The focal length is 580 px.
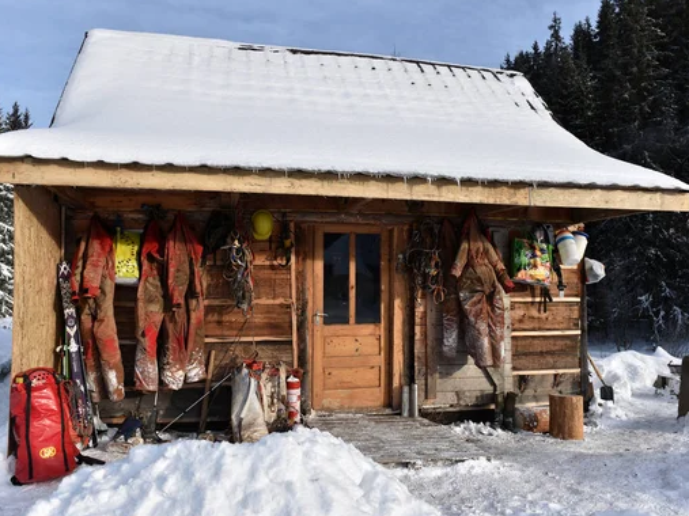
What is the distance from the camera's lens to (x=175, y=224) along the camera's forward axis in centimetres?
614

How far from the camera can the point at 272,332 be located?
660 centimetres

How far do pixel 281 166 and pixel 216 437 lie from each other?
9.64 feet

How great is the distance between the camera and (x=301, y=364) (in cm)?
667

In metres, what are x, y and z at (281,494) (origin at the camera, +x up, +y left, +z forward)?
(-1.39, 0.36, 3.43)

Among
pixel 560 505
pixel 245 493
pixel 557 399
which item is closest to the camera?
pixel 245 493

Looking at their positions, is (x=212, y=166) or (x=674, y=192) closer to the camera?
(x=212, y=166)

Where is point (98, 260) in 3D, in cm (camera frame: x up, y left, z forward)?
(-2, 245, 587)

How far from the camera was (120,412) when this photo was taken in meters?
6.31

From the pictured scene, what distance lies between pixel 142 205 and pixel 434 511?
4.35m

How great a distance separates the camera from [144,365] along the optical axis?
19.4ft

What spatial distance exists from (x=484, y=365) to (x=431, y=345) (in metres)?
0.71

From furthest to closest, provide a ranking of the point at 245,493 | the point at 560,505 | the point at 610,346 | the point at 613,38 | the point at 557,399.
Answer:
the point at 613,38
the point at 610,346
the point at 557,399
the point at 560,505
the point at 245,493

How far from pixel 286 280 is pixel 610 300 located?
2066cm

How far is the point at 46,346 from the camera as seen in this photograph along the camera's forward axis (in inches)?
216

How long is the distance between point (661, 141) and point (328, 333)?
2334cm

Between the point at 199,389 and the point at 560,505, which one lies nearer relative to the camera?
the point at 560,505

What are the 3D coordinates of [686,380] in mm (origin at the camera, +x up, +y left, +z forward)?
(-1478, -4114, 6928)

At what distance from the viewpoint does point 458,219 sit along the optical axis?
7.02 m

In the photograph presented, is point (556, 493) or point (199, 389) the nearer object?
point (556, 493)

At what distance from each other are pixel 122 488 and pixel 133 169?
2536mm

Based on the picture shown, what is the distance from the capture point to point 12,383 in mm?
4698

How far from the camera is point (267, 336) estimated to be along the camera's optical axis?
659 centimetres
